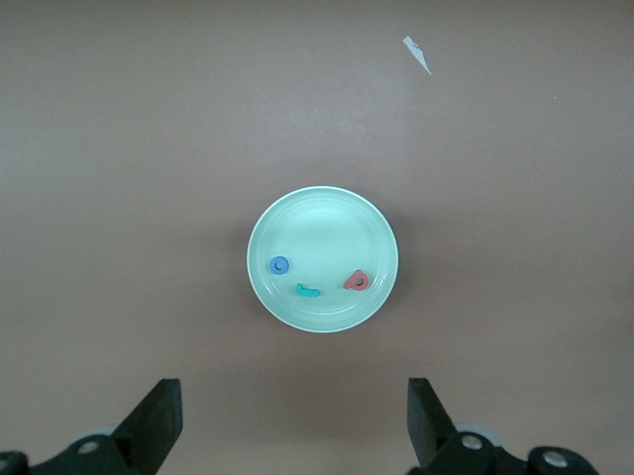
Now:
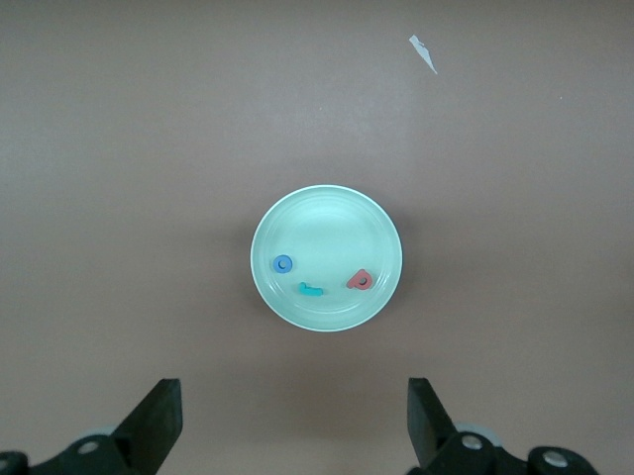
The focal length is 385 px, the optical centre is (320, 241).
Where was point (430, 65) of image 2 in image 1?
[424, 66]
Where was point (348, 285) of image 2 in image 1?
[344, 286]
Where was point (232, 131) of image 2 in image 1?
[227, 133]
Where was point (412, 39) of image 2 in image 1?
[406, 40]
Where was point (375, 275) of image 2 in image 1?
[372, 276]
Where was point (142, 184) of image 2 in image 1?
[138, 187]
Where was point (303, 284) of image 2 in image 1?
[300, 285]
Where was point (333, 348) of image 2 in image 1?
[330, 349]
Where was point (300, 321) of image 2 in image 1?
[297, 322]
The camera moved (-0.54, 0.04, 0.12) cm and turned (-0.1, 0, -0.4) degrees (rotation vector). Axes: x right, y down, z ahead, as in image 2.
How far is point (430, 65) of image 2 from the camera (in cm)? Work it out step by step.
In image 1: (424, 66)
Lens distortion: small
Corrected for the turn = (424, 66) rotated by (0.1, 0, 0.4) degrees = (425, 66)
Parallax in x = 425 − 430 = -5 px, too small to triangulate
Depth by eye ≈ 47.5 cm
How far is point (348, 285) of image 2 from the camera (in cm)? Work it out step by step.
In image 1: (344, 286)
Lens distortion: small
Corrected for the turn = (344, 286) rotated by (0.1, 0, 0.4) degrees = (344, 285)
Parallax in x = 344 − 348 = -4 px, too small to triangulate
Depth by eye ≈ 52.7 cm
